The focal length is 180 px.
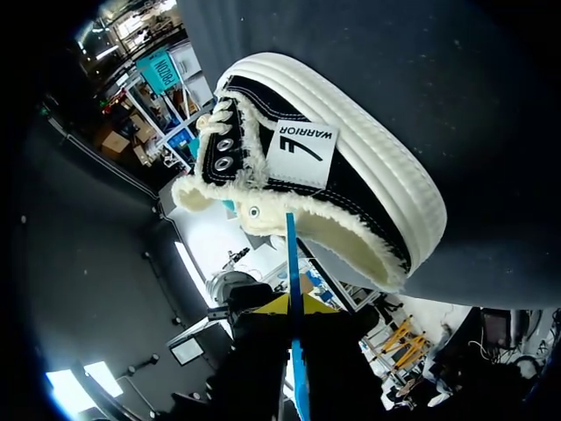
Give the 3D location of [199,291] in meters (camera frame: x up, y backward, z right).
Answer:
(-1.087, -2.526, -1.479)

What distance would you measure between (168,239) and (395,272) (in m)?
3.35

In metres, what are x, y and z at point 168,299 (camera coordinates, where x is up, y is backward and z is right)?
(-1.237, -2.313, -2.006)

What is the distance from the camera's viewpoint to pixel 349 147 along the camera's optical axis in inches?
3.38

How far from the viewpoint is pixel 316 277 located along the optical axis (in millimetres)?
1706

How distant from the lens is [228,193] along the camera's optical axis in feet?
0.28

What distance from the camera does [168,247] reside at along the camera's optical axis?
8.503 ft

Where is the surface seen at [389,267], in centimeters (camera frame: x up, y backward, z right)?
(-2.3, -8.5, 5.1)

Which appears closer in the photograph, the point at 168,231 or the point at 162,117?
the point at 162,117

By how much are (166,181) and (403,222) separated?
3.50 meters

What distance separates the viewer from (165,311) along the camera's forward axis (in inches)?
79.97

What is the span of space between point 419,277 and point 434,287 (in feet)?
0.06

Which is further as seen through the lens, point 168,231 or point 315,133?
point 168,231

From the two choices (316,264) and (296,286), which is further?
(316,264)

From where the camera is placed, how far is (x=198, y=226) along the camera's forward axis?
9.625ft

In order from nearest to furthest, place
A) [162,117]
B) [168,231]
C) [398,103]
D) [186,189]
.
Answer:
[398,103] < [186,189] < [162,117] < [168,231]

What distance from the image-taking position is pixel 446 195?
74 millimetres

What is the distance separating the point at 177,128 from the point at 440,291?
8.622ft

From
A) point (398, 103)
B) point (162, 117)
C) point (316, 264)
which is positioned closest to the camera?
point (398, 103)

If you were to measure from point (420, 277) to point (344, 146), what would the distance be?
14.3 centimetres

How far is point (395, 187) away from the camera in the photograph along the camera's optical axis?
80 millimetres

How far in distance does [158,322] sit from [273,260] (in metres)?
2.12

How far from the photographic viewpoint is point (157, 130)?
1.56 meters
